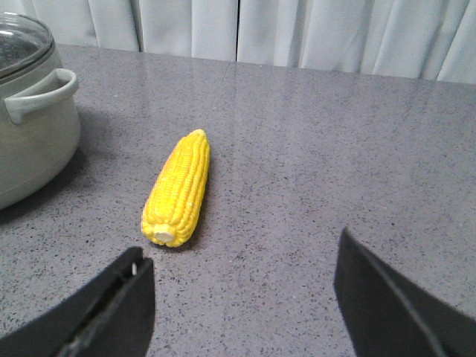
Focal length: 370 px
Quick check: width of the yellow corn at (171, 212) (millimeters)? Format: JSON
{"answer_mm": 47}
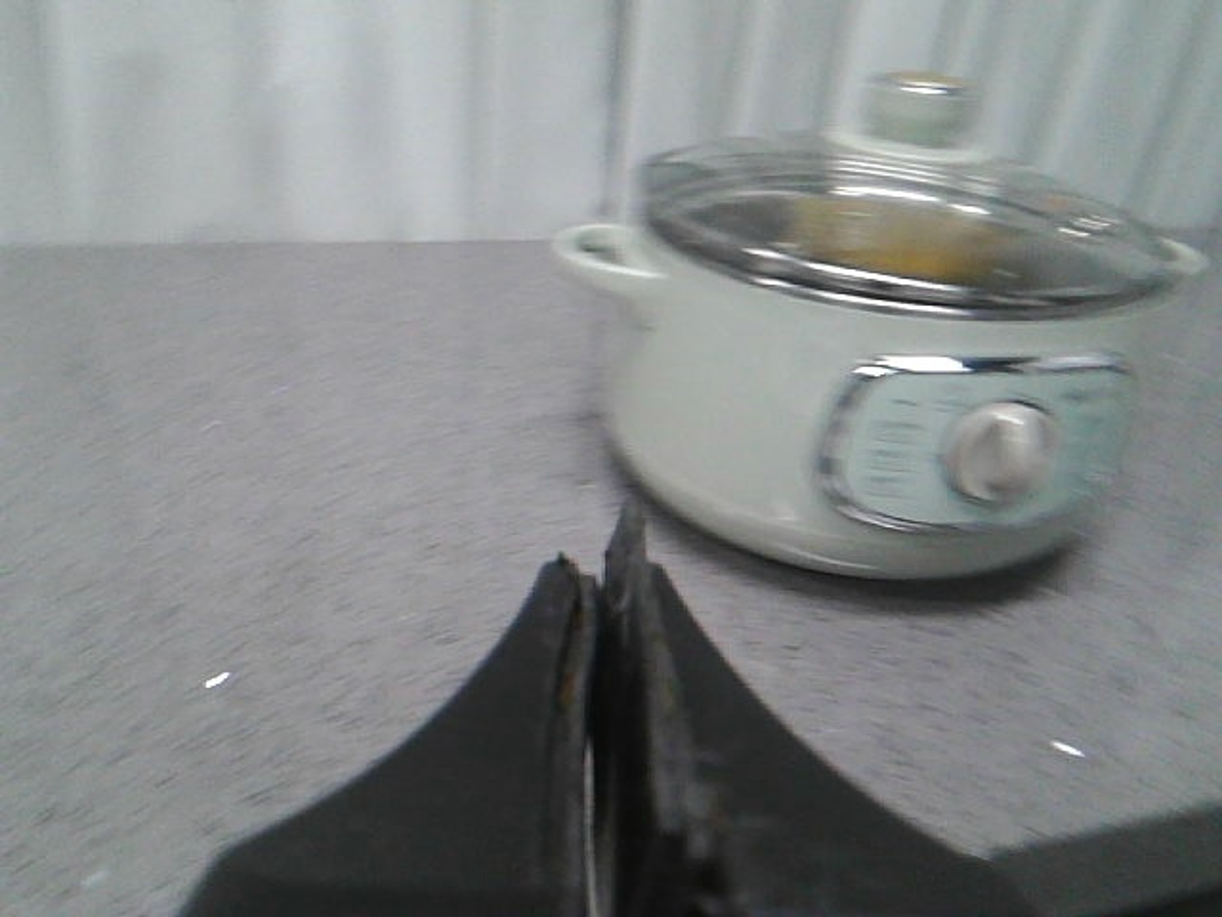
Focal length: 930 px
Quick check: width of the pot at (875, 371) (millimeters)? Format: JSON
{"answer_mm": 244}
